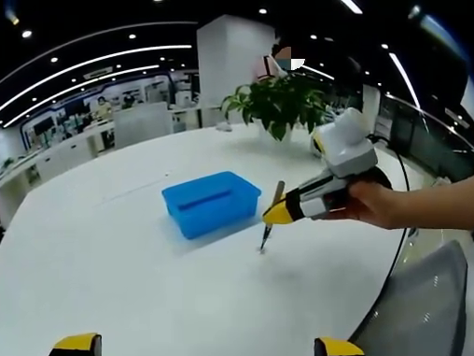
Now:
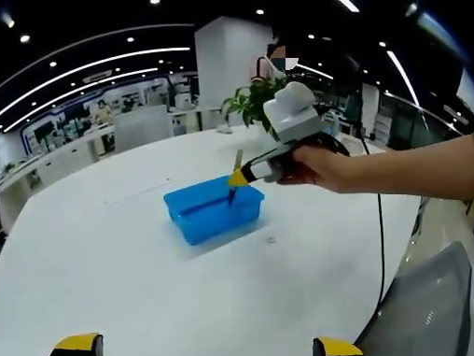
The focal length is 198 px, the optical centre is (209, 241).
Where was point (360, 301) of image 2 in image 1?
[357, 298]
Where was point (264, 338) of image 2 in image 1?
[260, 334]
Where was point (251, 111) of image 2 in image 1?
[251, 109]
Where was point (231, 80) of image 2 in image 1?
[232, 78]
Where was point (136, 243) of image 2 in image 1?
[134, 237]
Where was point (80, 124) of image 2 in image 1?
[80, 120]
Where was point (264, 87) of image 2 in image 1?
[265, 85]
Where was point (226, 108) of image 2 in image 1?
[226, 106]
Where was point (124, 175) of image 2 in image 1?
[123, 170]
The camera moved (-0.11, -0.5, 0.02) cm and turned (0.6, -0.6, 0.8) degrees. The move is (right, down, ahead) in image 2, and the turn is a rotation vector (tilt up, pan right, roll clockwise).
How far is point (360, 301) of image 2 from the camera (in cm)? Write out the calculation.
Same point in image 1: (357, 298)
Lens distortion: too large to triangulate
Depth by eye ~ 23.4 cm
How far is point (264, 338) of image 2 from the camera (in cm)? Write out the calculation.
Same point in image 1: (260, 334)
Lens distortion: too large to triangulate
Depth by eye ~ 22.3 cm
